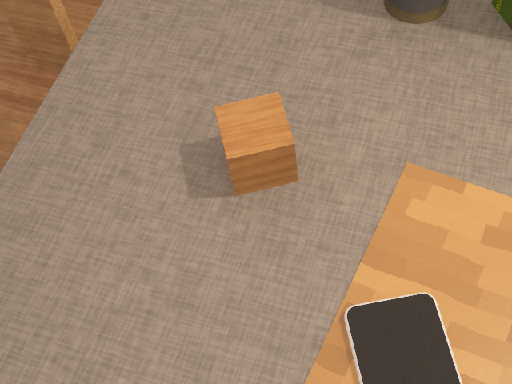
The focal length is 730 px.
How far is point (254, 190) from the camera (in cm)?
66.3
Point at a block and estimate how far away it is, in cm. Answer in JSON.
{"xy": [258, 143], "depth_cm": 62.1}
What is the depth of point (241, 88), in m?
0.732
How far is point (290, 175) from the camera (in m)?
0.656
